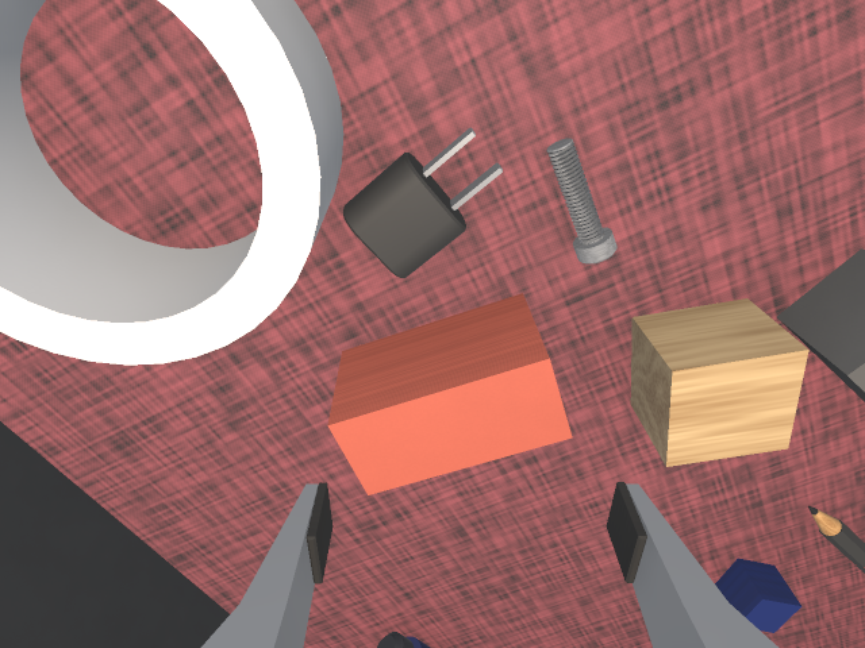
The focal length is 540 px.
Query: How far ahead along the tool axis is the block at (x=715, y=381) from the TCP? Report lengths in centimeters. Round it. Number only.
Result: 4
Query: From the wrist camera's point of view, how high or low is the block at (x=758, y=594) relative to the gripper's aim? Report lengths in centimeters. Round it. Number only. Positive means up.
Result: -13
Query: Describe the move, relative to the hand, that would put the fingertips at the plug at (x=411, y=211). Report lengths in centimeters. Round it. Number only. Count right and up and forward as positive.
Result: (-1, +5, +6)
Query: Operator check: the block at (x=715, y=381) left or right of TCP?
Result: right
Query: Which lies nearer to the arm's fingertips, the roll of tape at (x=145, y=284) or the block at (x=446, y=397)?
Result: block
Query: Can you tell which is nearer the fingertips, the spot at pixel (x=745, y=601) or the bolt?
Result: bolt
